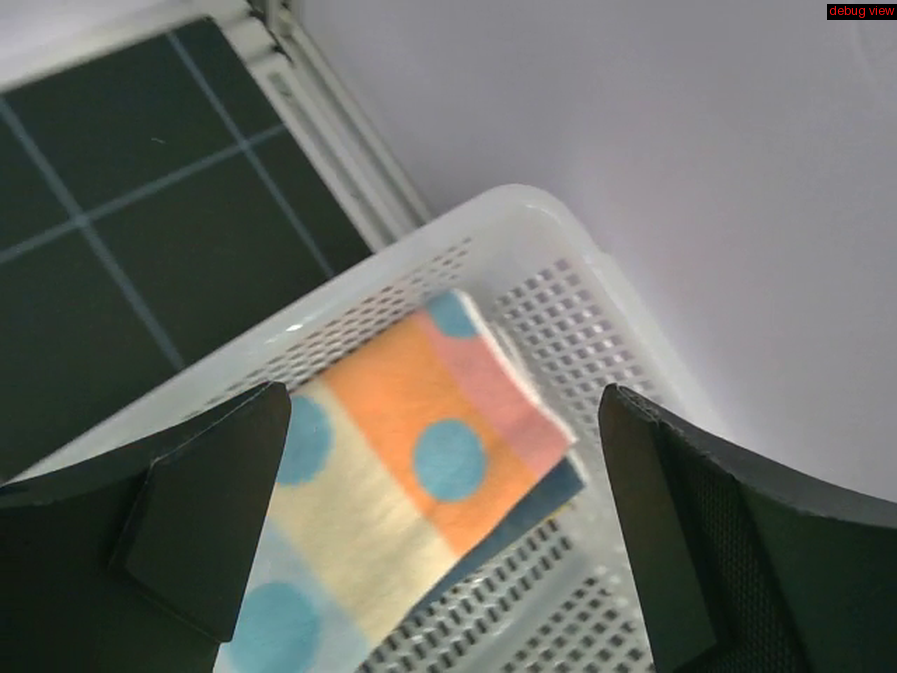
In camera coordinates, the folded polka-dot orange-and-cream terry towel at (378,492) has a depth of 299 mm.
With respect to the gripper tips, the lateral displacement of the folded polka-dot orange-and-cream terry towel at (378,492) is 36 mm to the left.
